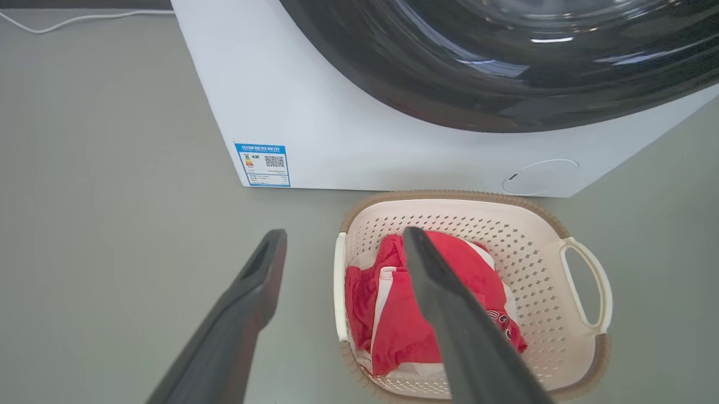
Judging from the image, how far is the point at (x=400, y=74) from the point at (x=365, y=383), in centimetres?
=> 28.9 centimetres.
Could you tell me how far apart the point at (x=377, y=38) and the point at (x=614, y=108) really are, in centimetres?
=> 24.9 centimetres.
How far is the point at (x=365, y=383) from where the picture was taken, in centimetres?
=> 27.5 centimetres.
